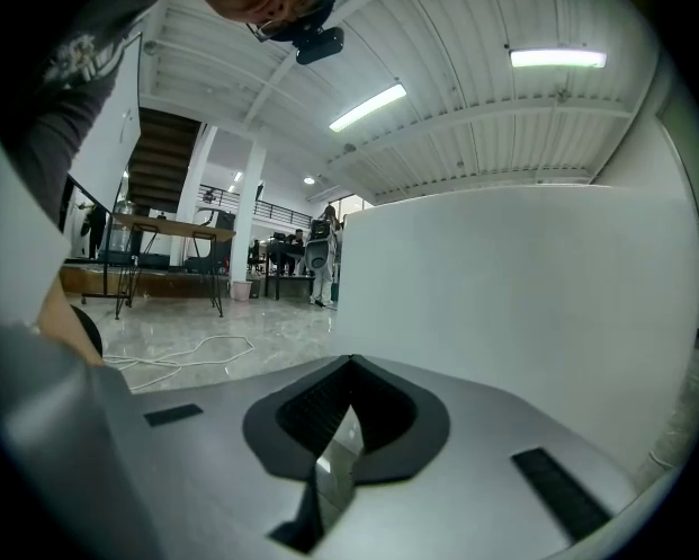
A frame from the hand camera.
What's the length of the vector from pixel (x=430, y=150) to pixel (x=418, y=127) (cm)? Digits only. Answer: 75
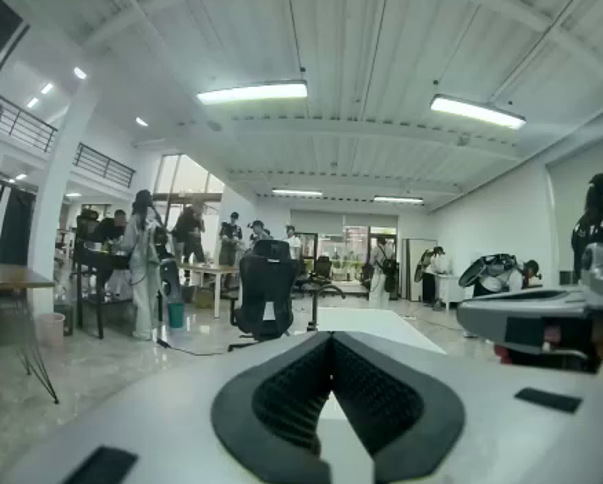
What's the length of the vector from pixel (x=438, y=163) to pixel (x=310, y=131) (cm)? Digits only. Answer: 248
